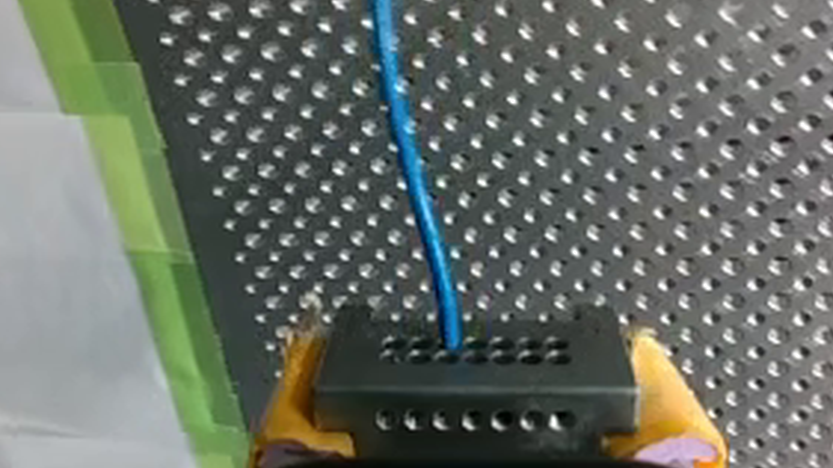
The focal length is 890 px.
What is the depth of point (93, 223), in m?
0.491
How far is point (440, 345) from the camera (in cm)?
12.1
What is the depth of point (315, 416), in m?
0.115
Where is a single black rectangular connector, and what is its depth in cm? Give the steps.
Location: (475, 368)
Opposite edges: (315, 381), (635, 385)
Apparent size = √((635 - 315)² + (385 - 381)²) = 320 px
Real size ≈ 4.1 cm
Depth = focal length · real size / apparent size = 890 · 4.1 / 320 = 11.4 cm
